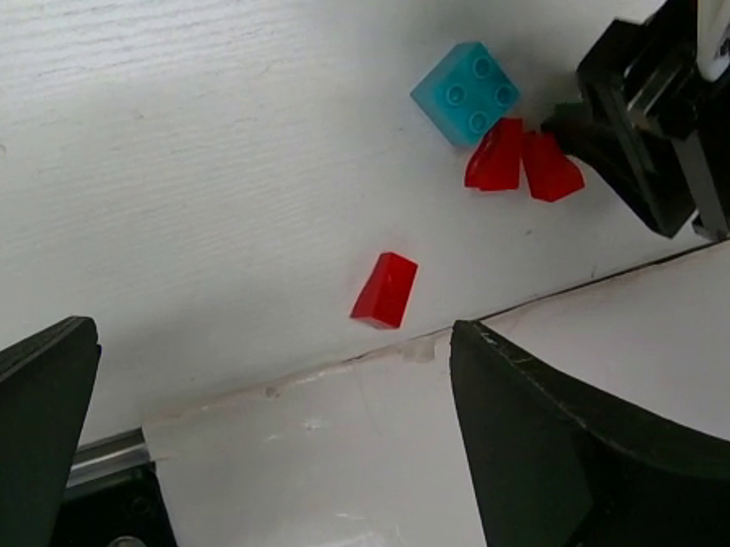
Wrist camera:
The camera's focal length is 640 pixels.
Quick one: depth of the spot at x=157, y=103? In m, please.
0.249 metres
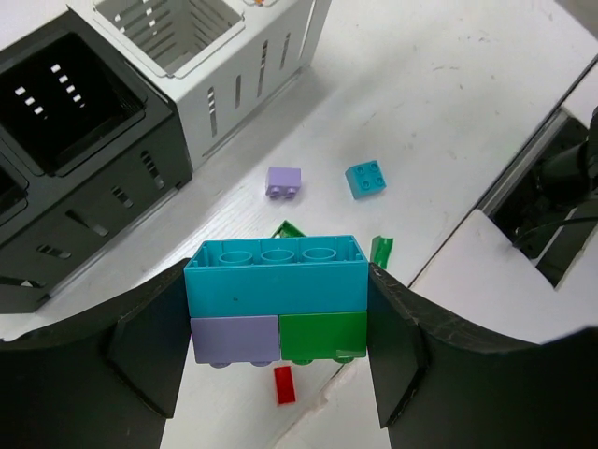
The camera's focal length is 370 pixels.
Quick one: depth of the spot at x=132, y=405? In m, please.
0.089 metres
